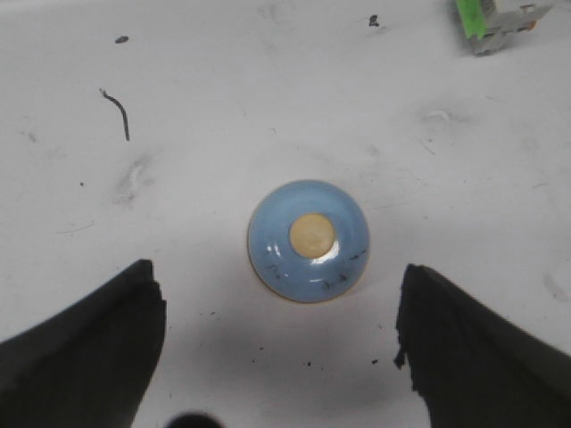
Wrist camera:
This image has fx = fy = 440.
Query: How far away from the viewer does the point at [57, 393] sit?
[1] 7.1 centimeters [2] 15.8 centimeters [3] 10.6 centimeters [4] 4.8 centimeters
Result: [1] 7.1 centimeters
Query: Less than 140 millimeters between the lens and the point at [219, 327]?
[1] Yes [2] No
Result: [2] No
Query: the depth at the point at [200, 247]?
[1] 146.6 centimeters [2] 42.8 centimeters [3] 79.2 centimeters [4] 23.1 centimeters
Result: [4] 23.1 centimeters
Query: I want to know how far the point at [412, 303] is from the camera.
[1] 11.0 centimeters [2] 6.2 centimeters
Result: [1] 11.0 centimeters
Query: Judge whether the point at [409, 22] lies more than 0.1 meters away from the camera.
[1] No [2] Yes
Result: [2] Yes
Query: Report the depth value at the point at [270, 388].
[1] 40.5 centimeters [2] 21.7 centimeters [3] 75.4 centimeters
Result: [2] 21.7 centimeters
